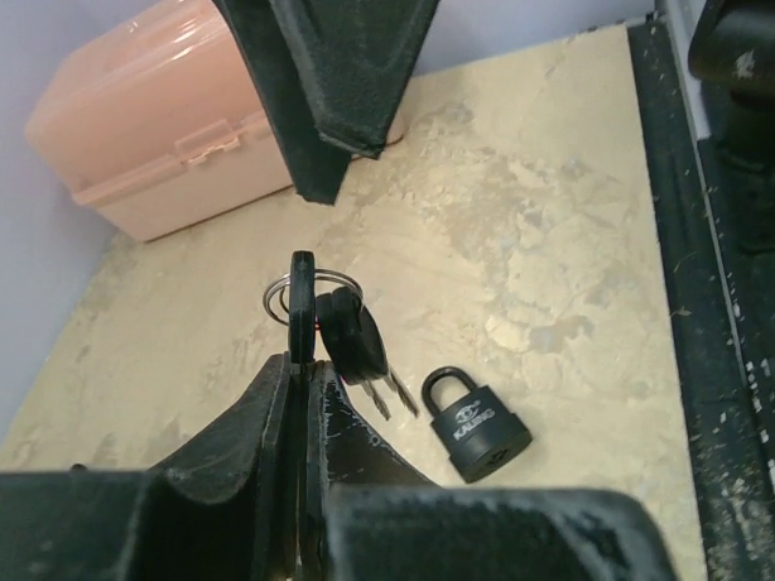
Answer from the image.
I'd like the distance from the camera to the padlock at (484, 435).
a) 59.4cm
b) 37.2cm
b)

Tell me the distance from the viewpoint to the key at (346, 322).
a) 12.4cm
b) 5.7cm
a)

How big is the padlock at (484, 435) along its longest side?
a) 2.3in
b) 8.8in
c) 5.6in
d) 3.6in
d)

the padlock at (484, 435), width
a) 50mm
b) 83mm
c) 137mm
a)

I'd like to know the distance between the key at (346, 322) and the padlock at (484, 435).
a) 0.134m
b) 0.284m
b)

